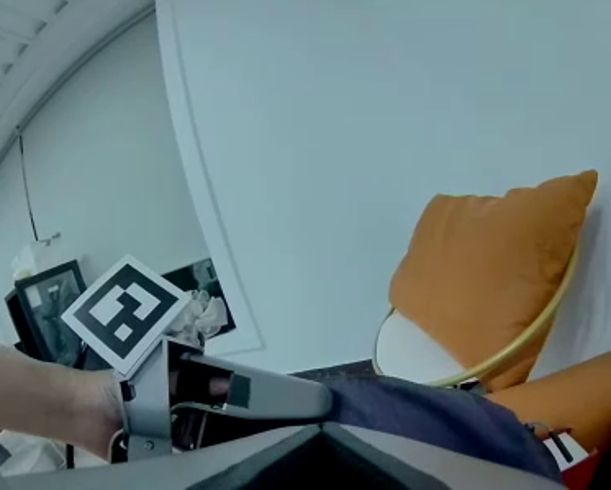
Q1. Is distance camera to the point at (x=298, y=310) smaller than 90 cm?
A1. no

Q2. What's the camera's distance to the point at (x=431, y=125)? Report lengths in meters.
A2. 0.897 m

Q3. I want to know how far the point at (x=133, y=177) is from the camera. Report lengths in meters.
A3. 1.361 m

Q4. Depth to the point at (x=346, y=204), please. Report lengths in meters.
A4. 1.021 m

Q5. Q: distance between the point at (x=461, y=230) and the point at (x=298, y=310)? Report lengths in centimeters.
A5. 81.6 cm

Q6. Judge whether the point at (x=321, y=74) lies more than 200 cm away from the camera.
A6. no

